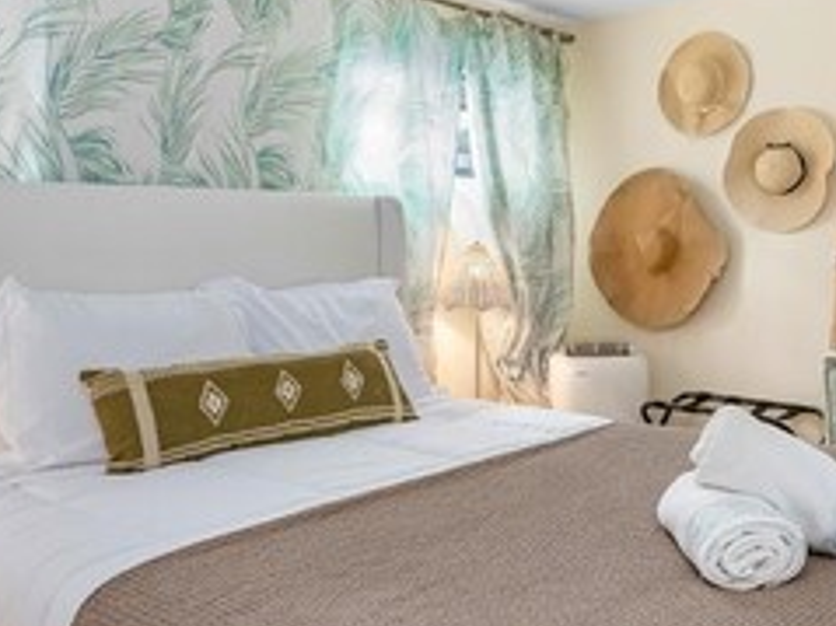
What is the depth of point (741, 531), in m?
1.41
